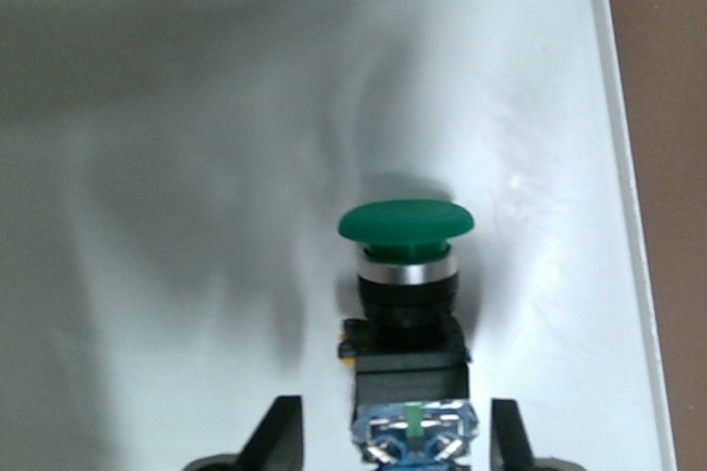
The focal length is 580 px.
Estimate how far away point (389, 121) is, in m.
0.179
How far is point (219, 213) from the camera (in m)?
0.180
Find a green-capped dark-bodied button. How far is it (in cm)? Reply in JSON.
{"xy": [409, 229], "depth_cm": 15.6}
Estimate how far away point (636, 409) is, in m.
0.205
